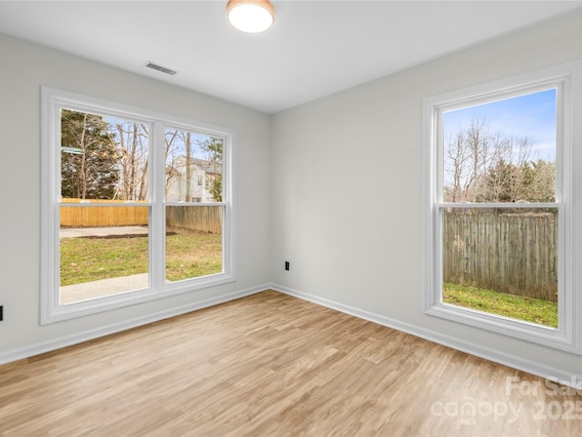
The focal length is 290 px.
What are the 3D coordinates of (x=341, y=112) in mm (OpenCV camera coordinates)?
(614, -1294, 3538)

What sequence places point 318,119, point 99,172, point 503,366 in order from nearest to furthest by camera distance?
point 503,366 → point 99,172 → point 318,119

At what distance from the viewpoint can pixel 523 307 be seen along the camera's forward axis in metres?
2.48

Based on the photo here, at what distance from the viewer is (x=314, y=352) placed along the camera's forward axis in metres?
2.55

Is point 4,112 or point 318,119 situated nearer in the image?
point 4,112

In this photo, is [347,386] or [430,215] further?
[430,215]

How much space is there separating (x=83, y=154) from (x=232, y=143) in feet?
5.72

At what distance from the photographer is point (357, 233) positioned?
342 cm

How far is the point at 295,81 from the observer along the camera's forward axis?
3281 mm

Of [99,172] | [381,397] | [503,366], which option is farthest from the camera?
[99,172]

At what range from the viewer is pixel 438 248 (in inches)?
113

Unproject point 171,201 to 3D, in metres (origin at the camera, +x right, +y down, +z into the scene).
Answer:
(-1.43, -0.20, 3.42)

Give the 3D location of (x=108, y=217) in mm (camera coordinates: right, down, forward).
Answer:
(-1896, -7, 2942)

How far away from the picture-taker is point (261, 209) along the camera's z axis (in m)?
4.36

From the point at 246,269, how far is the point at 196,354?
175 cm

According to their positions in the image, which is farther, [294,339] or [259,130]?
[259,130]

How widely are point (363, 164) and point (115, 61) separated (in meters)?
2.76

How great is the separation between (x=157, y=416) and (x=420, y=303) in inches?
95.6

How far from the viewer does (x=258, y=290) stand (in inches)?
169

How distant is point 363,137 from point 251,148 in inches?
65.2

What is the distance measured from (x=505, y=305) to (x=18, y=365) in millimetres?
4066

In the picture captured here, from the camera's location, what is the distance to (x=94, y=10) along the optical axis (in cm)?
206

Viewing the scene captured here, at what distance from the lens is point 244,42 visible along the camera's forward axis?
8.19 feet
